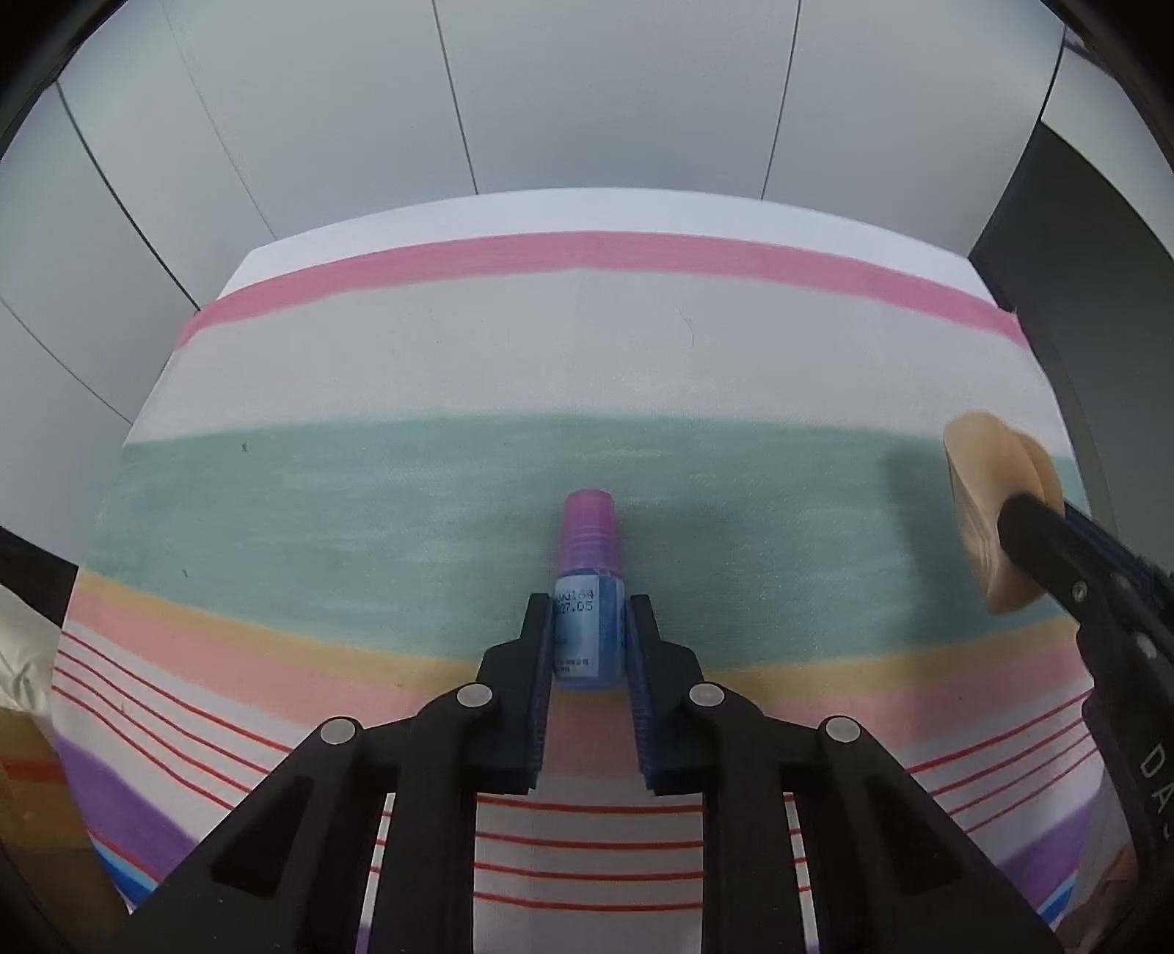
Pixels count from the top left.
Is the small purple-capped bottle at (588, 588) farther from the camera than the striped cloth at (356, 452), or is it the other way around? The striped cloth.
